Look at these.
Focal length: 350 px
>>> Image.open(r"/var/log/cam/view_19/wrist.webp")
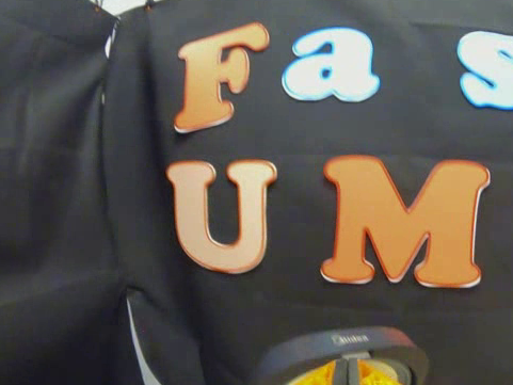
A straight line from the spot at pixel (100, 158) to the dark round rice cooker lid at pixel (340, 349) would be 36.5 inches long.
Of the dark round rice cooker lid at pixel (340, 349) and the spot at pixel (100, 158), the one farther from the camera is the spot at pixel (100, 158).
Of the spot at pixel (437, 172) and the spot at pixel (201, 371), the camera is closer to the spot at pixel (437, 172).
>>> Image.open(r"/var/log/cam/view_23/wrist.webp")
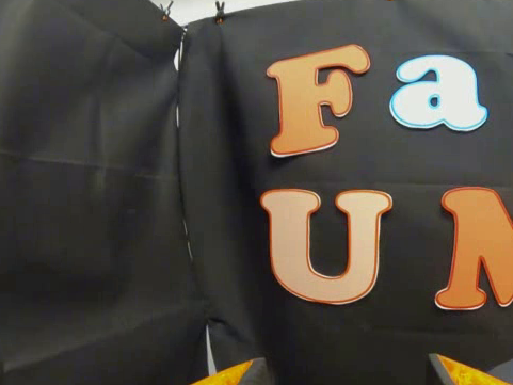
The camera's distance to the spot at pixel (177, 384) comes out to 28.7 inches.
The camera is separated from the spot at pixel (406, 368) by 25.6 inches.
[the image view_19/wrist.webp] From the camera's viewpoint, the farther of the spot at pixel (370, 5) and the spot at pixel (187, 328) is the spot at pixel (187, 328).
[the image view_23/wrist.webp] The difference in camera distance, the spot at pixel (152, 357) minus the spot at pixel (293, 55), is -6.4 inches.
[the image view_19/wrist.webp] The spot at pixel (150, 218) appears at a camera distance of 37.1 inches.
